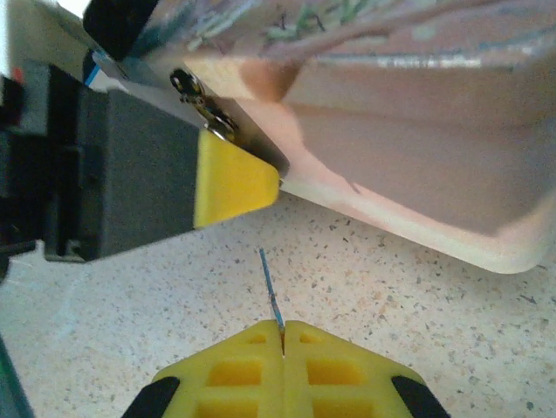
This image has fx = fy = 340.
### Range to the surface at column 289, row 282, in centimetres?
~19.9 cm.

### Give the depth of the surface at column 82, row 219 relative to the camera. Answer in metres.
~0.123 m.

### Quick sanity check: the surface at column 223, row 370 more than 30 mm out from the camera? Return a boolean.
True

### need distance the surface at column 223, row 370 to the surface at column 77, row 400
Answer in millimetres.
~270 mm.

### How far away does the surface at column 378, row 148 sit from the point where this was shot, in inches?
~3.8 in.

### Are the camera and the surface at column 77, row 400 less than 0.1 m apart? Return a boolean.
False

